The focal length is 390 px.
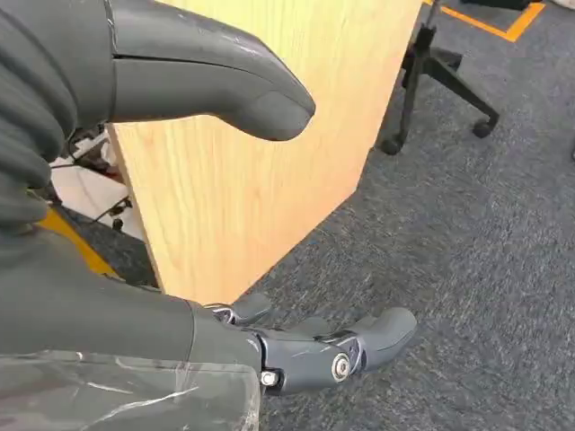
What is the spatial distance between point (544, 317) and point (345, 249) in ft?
1.60

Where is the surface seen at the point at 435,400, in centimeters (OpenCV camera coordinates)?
(28.1, 35.1, 71.4)

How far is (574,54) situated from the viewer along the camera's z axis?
6.092 feet

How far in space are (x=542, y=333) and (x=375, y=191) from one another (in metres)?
0.52

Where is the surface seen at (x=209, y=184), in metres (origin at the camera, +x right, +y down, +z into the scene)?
(-0.097, -0.039, 0.501)

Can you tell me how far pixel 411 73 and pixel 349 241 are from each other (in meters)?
0.63

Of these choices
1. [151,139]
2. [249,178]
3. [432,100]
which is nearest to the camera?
[151,139]

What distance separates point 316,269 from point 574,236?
30.23 inches

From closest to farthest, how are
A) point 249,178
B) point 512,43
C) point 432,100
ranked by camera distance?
point 249,178 < point 432,100 < point 512,43

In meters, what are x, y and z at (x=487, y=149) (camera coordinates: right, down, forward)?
(0.663, -0.219, 1.244)

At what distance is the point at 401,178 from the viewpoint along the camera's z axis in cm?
109.2

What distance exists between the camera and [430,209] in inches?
40.46

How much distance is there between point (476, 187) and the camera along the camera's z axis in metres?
1.11

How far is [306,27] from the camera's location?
0.47 m

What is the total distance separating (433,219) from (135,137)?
832 millimetres

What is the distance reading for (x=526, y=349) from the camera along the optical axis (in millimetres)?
798

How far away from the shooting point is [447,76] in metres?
1.21

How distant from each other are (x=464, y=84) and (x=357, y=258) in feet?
2.37

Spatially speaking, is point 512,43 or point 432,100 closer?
point 432,100

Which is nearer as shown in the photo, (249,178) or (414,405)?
(249,178)

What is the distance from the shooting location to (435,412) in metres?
0.70

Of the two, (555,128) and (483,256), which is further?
(555,128)

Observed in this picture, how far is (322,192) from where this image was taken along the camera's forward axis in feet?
2.75
